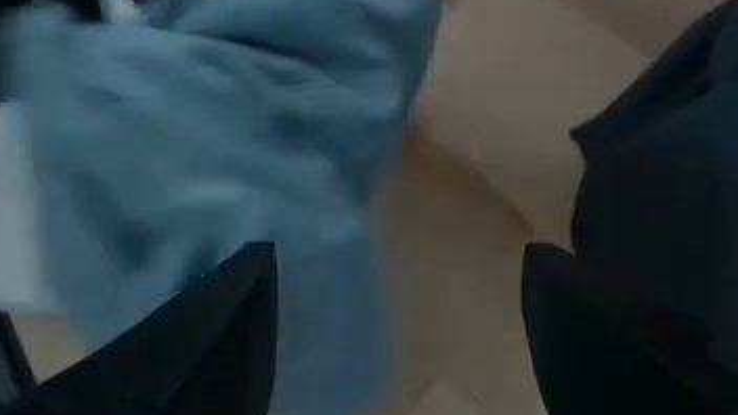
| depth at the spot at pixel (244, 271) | 9.2 cm |
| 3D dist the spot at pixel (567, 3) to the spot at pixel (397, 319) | 21.3 cm |
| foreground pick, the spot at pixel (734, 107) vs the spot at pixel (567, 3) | The spot at pixel (734, 107) |
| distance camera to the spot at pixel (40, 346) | 52.5 cm |
